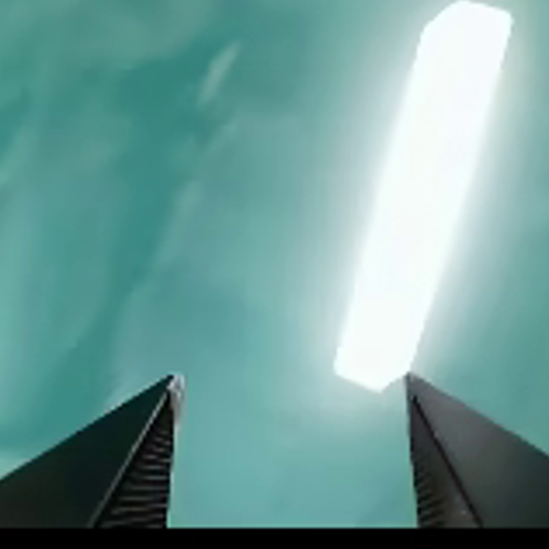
### How far is the surface at (133, 481) from where the picture was taken?
Maybe 132 mm.

### Can you tell how far the surface at (519, 474) is from the camera?
The surface at (519, 474) sits about 127 mm away.

### Estimate depth: the surface at (456, 446).
I'd say 147 mm.

### In terms of distance from the camera, does the surface at (477, 422) exceed the surface at (449, 383)? (yes/no)
No.

### How far does the surface at (133, 481) sit from the surface at (171, 390)?
That's roughly 28 mm.

